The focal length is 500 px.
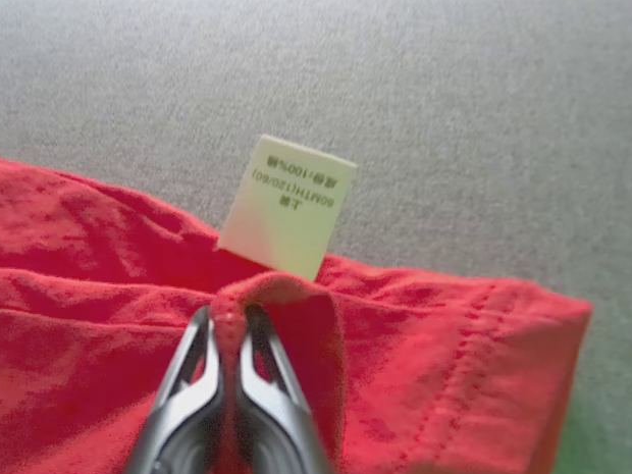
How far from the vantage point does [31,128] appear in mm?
177

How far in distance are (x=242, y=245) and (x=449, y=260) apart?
5.3cm

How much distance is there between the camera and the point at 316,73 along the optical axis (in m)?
0.186

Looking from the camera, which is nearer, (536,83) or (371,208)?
(371,208)

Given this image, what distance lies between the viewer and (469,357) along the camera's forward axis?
4.13 inches

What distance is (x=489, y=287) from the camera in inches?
4.59

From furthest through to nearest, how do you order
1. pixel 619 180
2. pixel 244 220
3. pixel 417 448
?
pixel 619 180 → pixel 244 220 → pixel 417 448

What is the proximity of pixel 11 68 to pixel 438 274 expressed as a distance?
194mm

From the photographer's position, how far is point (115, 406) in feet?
0.345

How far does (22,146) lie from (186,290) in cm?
10.2

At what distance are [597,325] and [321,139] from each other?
0.294 ft

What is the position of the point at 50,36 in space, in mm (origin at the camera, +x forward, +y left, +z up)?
(216, 118, 91)

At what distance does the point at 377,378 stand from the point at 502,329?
0.026 metres

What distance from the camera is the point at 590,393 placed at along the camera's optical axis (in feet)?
0.389

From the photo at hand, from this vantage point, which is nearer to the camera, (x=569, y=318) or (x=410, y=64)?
(x=569, y=318)

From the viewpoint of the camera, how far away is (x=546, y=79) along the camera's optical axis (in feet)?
0.586

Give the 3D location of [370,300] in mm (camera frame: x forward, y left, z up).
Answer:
(119, -12, -15)

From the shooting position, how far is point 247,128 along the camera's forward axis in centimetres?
17.0

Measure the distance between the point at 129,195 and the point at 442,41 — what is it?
0.124 meters

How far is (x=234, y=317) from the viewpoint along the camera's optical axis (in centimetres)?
9.9

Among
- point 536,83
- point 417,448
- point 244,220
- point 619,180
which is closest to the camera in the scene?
point 417,448

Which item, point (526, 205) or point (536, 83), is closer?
point (526, 205)

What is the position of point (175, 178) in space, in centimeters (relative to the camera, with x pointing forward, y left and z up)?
(15.8, 4.5, 1.9)
